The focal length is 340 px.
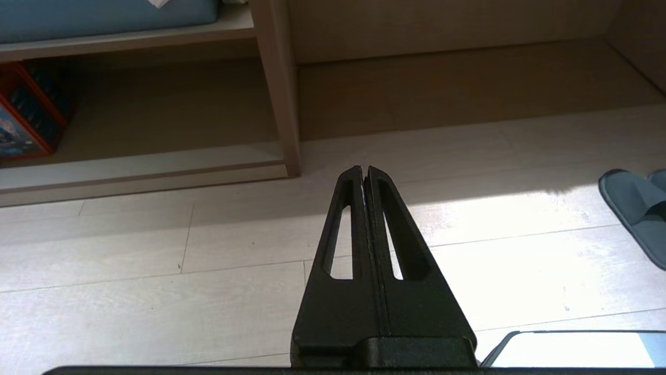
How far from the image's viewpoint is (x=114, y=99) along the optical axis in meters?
1.055

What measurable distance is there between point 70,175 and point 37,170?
102mm

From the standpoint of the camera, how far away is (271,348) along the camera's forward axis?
2.225 feet

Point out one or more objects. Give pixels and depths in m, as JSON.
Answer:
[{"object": "shoe shelf", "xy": [141, 172], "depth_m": 0.872}, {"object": "slippers", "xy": [632, 208], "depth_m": 0.799}]

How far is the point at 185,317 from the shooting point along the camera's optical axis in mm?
721

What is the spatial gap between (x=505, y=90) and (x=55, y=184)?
134.4cm

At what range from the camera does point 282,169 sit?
0.901 meters

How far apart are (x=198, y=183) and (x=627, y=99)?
4.345 feet

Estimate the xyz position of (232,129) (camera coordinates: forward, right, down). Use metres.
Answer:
(0.951, -0.290, -0.171)

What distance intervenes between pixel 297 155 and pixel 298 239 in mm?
215

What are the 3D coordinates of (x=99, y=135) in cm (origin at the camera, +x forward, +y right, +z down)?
(96.0, -67.9, -15.9)

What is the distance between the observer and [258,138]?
92.7 cm

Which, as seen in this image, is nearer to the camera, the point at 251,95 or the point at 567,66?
the point at 251,95

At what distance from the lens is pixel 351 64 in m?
1.232

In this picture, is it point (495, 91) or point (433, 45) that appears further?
point (433, 45)

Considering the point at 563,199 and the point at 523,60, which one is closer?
the point at 563,199

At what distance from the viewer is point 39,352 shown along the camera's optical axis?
0.687m

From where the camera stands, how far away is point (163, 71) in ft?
3.727
